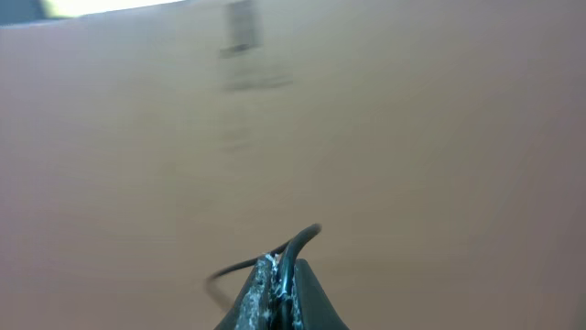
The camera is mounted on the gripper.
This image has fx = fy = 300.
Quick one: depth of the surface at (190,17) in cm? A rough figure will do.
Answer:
~36 centimetres.
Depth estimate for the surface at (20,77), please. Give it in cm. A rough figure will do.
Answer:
~39 centimetres.
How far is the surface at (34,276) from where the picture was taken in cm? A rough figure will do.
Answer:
~43 centimetres.
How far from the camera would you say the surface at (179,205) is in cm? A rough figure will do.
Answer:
~40 centimetres.
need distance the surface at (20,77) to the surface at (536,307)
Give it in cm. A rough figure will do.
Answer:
~75 centimetres.
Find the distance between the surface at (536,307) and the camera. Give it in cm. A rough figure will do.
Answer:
~39 centimetres.
